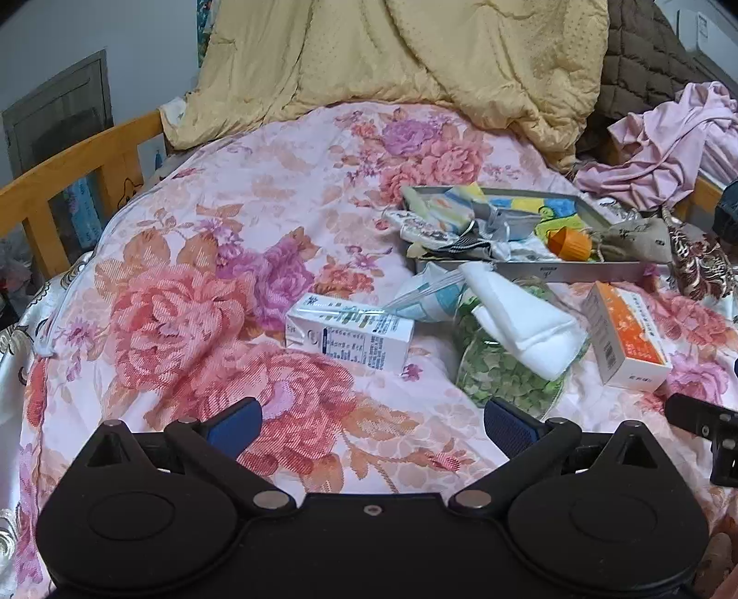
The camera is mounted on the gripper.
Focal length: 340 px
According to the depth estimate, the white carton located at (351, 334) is thirty centimetres from the camera.
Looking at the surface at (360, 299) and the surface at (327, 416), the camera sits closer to the surface at (327, 416).
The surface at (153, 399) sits twenty centimetres from the camera.
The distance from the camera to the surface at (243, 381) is twenty-five centimetres.
